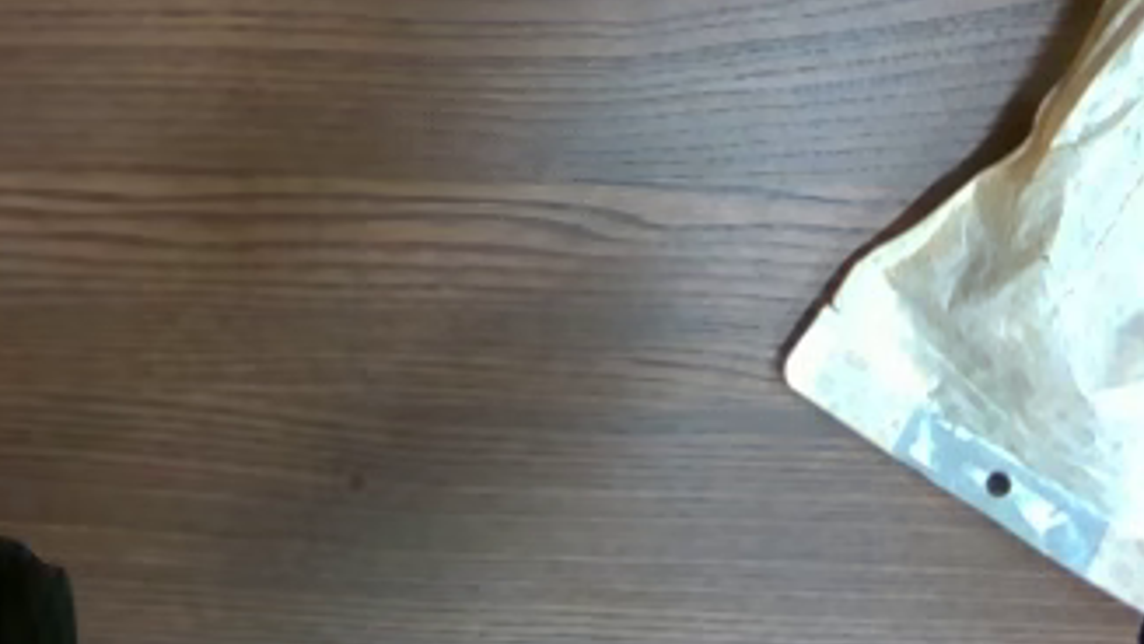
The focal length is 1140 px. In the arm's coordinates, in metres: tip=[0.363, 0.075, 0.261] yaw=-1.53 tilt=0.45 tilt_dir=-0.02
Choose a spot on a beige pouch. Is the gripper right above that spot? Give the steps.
Beige pouch: pixel (1061, 344)
Going straight down, the gripper lands at: (567, 301)
Offset right in the image ≈ 0.145 m
Offset up in the image ≈ -0.008 m
Image right, in the arm's axes = (cos(yaw), sin(yaw)) = (cos(-1.53), sin(-1.53)) = (0.041, -0.999)
Image up, in the arm's axes = (-sin(yaw), cos(yaw)) = (0.999, 0.041)
Move = offset right × image right + offset up × image up = 0.145 × (0.041, -0.999) + (-0.008) × (0.999, 0.041) = (-0.002, -0.145) m
New position = tip + move = (0.363, 0.075) + (-0.002, -0.145) = (0.361, -0.070) m
Distance to move = √((-0.002)² + (-0.145)²) = 0.145 m
Lined up (within 0.02 m)? 0.145 ≥ 0.02, so no
